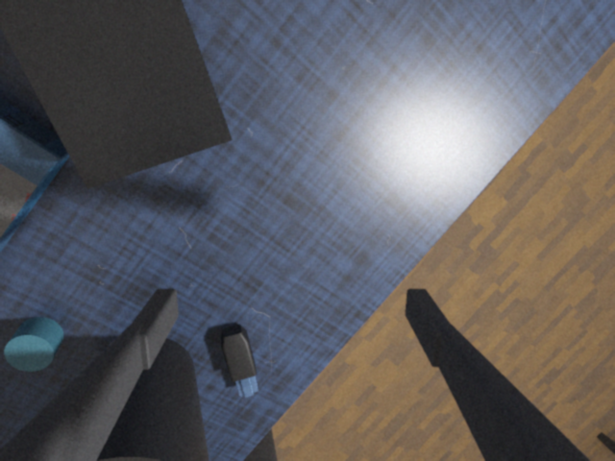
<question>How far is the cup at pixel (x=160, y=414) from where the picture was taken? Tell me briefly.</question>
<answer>The cup at pixel (x=160, y=414) sits about 18.5 centimetres away.</answer>
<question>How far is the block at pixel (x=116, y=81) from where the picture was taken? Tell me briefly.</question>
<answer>The block at pixel (x=116, y=81) sits about 14.5 centimetres away.</answer>
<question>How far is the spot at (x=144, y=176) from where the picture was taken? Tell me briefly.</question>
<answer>The spot at (x=144, y=176) sits about 21.3 centimetres away.</answer>
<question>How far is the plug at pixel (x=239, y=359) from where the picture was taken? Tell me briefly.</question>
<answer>The plug at pixel (x=239, y=359) sits about 24.9 centimetres away.</answer>
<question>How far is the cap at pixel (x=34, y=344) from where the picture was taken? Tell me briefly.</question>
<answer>The cap at pixel (x=34, y=344) sits about 21.4 centimetres away.</answer>
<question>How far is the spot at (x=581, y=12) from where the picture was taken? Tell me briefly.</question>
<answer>The spot at (x=581, y=12) sits about 23.1 centimetres away.</answer>
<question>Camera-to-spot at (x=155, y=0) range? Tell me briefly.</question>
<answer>Its depth is about 13.9 centimetres.</answer>
